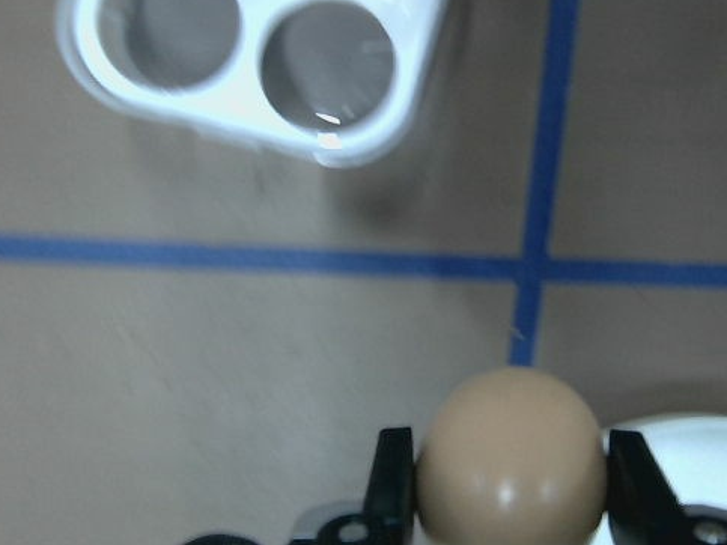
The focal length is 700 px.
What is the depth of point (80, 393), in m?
0.256
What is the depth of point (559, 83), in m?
0.238
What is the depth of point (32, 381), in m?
0.254
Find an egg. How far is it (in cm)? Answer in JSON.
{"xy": [512, 479], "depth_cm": 12.9}
